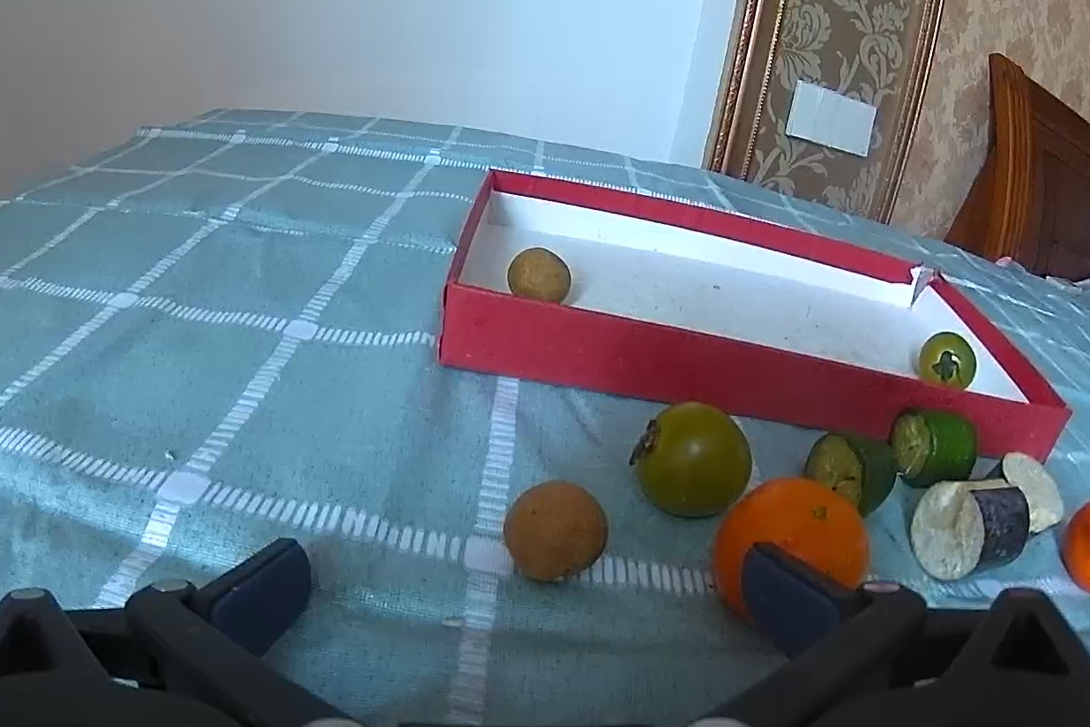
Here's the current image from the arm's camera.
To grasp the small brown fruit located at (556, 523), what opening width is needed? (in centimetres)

2.6 cm

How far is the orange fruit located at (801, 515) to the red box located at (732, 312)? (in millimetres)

Straight line: 207 mm.

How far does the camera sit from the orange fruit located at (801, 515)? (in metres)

It's 0.158 m away.

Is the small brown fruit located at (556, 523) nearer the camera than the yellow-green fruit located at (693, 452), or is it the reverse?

The small brown fruit is nearer the lens.

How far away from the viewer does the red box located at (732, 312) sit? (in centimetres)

Estimated at 34.7 cm.

